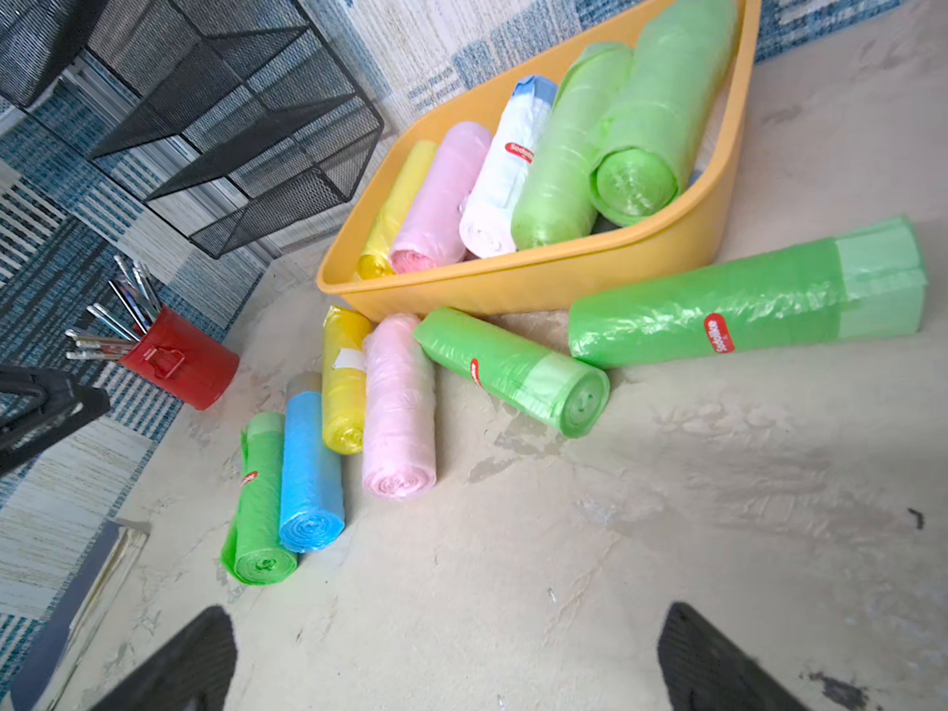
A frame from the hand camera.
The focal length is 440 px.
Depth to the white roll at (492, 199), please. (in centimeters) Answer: 29.7 cm
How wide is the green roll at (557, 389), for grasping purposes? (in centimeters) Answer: 3.9 cm
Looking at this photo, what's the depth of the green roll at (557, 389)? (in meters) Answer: 0.246 m
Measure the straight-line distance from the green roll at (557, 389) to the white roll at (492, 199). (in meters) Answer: 0.133 m
